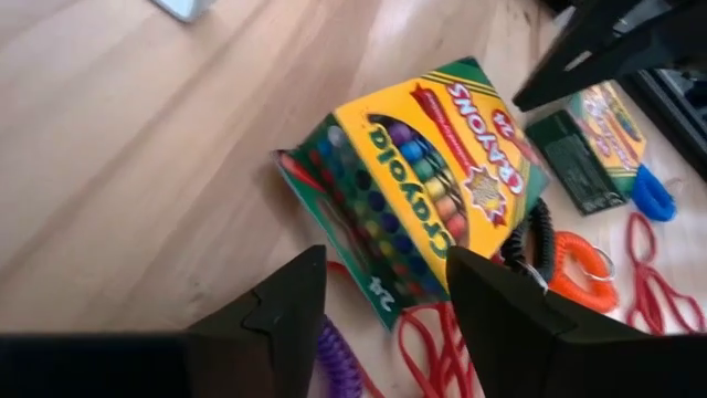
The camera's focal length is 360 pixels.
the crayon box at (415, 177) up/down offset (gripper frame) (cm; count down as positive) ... -2.2
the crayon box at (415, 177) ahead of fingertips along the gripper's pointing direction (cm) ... 1.8
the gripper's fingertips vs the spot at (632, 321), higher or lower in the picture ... higher
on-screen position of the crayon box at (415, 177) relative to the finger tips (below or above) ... above
